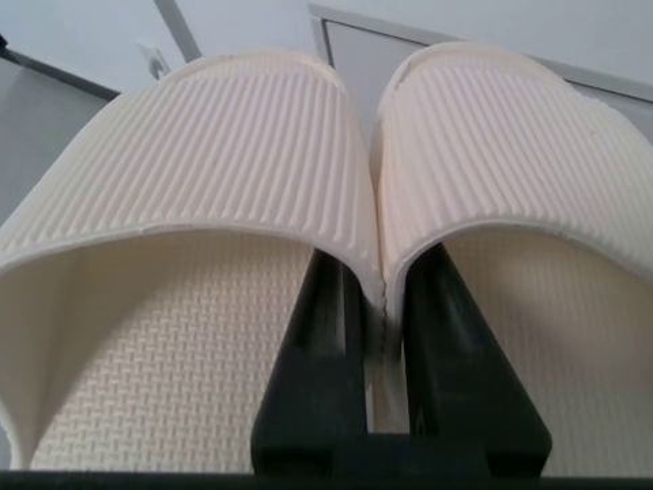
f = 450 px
[request] Is point (x=441, y=21) nearer to the camera than point (x=99, y=279), or the other way round?
[reply] Point (x=99, y=279).
[request] Is point (x=101, y=353) nearer to the camera than point (x=437, y=31), or the other way round?
[reply] Point (x=101, y=353).
[request] What's the spatial distance between point (x=282, y=315) and point (x=101, y=353)? A rough figure will do.
[reply] 6 centimetres.
[request] How far is point (x=65, y=391) from me, looking through this camera? A rough figure will do.
[reply] 13 centimetres.
[request] Give the depth of point (x=150, y=357) relative to the camera. A rough figure will do.
[reply] 14 centimetres.
[request] Point (x=282, y=315) is how far from the camera? A rough figure will do.
[reply] 14 centimetres.
